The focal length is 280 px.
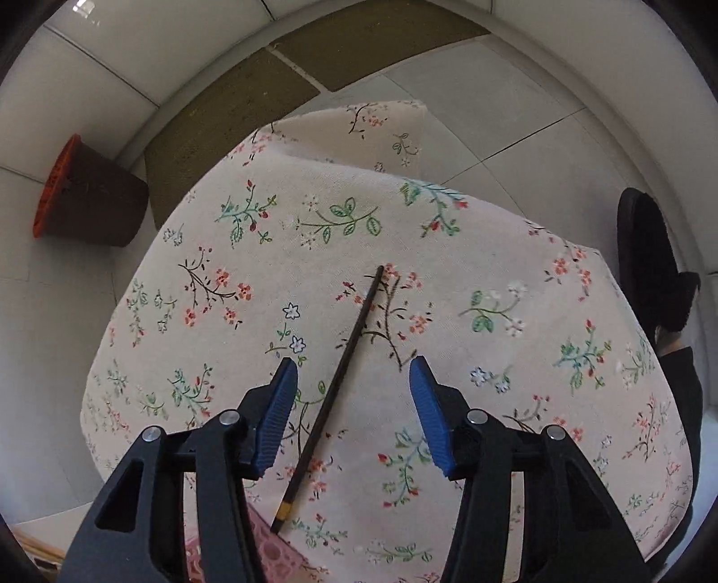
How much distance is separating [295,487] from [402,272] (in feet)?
0.448

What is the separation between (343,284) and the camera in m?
0.138

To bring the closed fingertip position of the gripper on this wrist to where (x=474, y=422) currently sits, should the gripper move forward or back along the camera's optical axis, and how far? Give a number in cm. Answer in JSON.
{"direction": "back", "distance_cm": 5.8}

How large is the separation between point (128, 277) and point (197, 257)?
2.048 ft

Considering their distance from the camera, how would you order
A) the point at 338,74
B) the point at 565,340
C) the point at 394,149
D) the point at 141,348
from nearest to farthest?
the point at 565,340 < the point at 141,348 < the point at 394,149 < the point at 338,74

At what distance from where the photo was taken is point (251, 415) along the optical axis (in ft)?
0.252

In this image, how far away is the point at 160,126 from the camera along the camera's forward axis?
1.815 ft

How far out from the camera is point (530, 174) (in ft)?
1.181

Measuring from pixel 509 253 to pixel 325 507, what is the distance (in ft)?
0.588

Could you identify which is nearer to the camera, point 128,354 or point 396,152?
point 128,354

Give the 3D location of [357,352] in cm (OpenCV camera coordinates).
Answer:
(0.2, 2.8, 13.6)

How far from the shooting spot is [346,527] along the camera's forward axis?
0.127 meters

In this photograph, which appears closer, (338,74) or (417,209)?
(417,209)

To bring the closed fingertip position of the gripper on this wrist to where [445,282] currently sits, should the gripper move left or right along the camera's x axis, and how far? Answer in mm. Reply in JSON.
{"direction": "right", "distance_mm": 44}

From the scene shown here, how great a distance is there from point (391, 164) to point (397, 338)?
0.151 meters

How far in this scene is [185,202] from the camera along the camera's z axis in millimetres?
152

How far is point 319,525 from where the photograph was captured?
13.0cm

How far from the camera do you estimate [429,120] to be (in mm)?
405

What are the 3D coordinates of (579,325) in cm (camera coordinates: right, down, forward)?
(12.0, 1.6, 11.1)

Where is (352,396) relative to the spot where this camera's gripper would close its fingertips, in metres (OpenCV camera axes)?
(-0.002, 0.014, 0.006)

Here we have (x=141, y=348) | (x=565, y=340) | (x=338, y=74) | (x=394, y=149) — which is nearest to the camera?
(x=565, y=340)

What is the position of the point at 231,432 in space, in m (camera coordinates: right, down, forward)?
(-0.035, 0.039, 0.067)

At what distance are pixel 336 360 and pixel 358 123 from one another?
0.179 m

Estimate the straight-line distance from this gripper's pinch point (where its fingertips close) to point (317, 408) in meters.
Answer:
0.031

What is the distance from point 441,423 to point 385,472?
7.7cm

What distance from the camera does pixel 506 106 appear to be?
374 mm

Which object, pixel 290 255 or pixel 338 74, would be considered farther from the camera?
pixel 338 74
